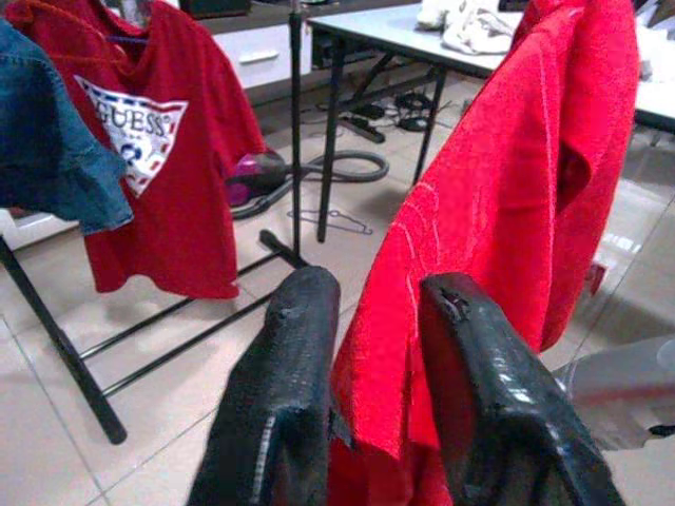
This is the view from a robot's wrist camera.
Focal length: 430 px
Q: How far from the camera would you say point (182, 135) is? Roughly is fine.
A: about 81 centimeters
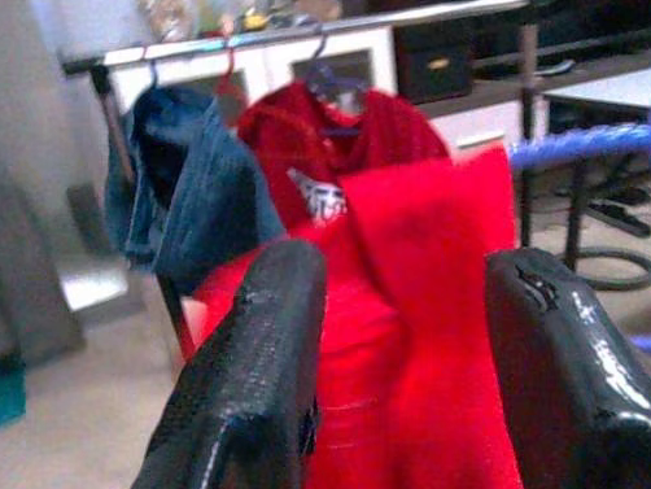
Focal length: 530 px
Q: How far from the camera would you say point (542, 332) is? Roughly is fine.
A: about 7 centimeters
